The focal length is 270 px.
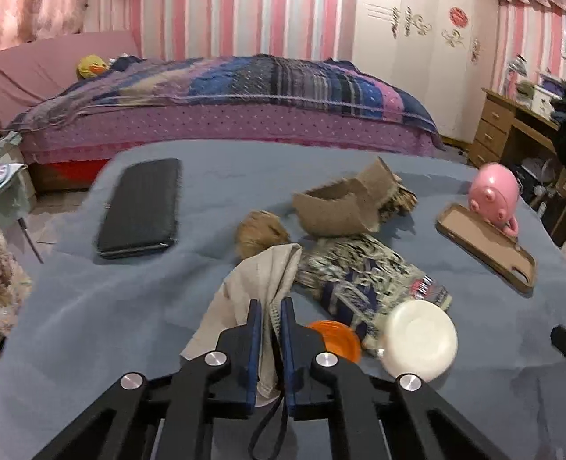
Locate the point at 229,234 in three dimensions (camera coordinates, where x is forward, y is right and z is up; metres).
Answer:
(0.234, -0.047, -0.004)

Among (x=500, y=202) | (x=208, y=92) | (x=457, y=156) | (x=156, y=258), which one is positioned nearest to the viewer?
(x=156, y=258)

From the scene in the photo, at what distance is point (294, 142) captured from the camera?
101.5 centimetres

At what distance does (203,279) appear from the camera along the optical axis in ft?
0.652

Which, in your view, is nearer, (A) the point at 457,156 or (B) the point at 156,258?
(B) the point at 156,258

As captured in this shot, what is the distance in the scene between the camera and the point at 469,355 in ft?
0.512

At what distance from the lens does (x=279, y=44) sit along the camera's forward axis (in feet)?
7.657

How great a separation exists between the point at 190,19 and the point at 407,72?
87.54 inches

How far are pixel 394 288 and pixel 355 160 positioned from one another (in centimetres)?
22.9

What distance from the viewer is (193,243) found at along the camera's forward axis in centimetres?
21.6

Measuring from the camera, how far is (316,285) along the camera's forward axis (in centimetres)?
19.3

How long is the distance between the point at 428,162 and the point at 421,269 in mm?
243

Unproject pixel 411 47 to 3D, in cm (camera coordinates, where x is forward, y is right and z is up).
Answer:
(180.7, 116.1, 163.0)

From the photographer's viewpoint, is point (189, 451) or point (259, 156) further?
point (259, 156)

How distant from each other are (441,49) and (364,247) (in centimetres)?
270.4

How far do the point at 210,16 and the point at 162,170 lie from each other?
2864 mm

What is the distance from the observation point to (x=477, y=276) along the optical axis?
222mm

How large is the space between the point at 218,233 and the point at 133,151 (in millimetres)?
238

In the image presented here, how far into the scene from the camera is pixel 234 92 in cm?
91.5

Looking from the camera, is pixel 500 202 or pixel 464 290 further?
pixel 500 202

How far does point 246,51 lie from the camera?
7.780 feet

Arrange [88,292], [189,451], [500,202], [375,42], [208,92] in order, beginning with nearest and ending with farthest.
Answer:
1. [189,451]
2. [88,292]
3. [500,202]
4. [208,92]
5. [375,42]

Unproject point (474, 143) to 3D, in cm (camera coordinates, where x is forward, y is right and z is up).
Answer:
(180.4, 164.3, 75.1)
